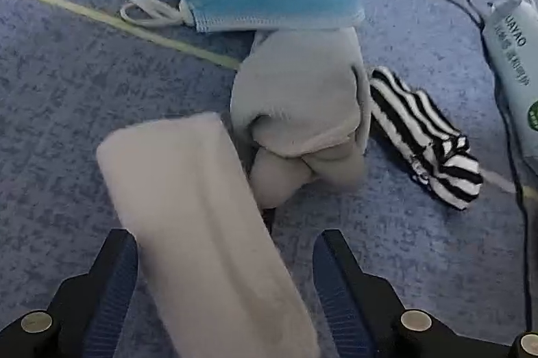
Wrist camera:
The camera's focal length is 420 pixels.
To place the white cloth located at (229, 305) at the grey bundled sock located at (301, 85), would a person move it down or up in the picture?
up
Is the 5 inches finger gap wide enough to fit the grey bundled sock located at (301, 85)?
yes
